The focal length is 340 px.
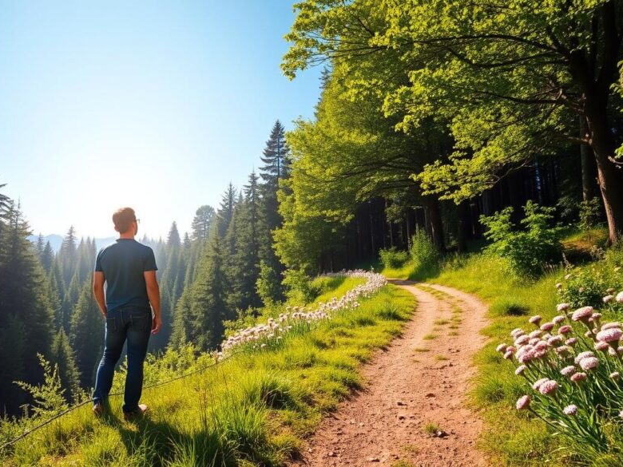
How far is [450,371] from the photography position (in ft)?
18.6

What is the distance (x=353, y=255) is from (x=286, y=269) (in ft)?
32.1

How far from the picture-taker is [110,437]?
305cm

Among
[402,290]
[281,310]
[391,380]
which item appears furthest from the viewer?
[402,290]

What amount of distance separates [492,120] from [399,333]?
7894mm

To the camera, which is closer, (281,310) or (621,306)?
(621,306)

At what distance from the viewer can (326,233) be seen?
31841mm

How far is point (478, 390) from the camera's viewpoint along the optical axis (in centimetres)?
435

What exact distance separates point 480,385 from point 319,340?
3.25 m

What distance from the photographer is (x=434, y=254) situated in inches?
830

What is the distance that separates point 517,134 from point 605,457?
39.8ft

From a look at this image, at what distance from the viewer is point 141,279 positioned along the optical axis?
399 cm

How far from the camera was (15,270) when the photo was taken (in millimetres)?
28980

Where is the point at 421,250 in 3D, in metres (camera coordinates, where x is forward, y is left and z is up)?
(22.04, -6.88, -1.07)

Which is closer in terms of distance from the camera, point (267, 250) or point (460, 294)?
point (460, 294)

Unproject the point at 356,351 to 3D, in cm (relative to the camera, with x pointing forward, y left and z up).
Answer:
(646, -83, -224)

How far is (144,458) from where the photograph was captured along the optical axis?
2699 mm

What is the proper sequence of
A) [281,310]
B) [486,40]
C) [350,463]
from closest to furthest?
[350,463]
[486,40]
[281,310]

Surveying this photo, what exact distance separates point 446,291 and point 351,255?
30.0 meters

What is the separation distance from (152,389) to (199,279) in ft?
143

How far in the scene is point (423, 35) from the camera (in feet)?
27.7

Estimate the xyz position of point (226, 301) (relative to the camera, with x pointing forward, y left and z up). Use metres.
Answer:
(41.01, 10.64, -8.41)

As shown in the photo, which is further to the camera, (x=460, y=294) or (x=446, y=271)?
(x=446, y=271)
